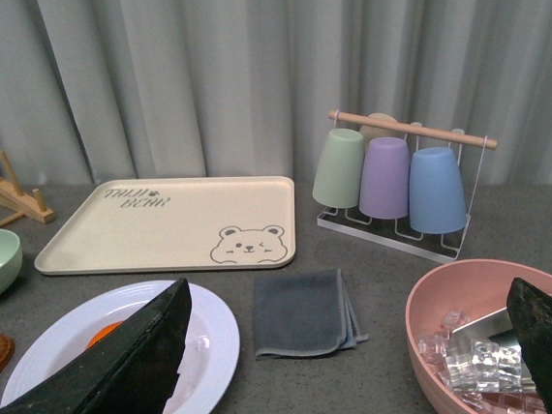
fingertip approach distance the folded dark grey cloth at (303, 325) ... 248 millimetres
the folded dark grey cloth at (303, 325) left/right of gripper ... Left
